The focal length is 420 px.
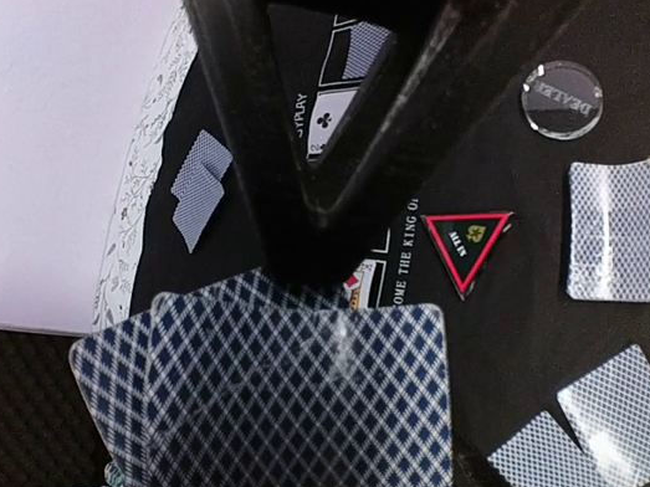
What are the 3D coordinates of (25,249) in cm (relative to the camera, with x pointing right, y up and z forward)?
(-40.6, -1.1, 47.7)

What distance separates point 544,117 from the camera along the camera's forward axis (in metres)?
0.26

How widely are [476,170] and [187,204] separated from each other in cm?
31.4

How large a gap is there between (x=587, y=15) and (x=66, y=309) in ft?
2.29

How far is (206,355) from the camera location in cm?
6.9

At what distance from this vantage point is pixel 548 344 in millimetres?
238

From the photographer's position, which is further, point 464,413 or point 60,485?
point 60,485

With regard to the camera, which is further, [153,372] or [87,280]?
[87,280]

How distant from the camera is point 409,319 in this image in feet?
0.26

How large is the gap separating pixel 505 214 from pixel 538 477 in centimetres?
17.7

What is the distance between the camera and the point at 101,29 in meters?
0.53

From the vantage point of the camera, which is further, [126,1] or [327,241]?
[126,1]

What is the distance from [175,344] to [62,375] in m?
0.45

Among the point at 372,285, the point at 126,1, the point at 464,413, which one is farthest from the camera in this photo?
the point at 126,1

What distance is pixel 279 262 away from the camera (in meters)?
0.08

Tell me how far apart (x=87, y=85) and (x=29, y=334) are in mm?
368

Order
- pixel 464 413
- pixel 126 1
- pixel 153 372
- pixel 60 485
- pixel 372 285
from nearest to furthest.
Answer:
pixel 153 372 → pixel 464 413 → pixel 372 285 → pixel 60 485 → pixel 126 1

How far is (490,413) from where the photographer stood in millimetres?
249

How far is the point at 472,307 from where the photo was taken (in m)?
0.27

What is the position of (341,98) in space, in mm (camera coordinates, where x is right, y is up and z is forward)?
(15, 131, 368)

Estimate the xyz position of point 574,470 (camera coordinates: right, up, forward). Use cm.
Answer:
(15.5, -14.2, 20.7)

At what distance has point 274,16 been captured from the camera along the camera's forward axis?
45.8cm

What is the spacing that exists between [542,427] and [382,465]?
21.6 centimetres
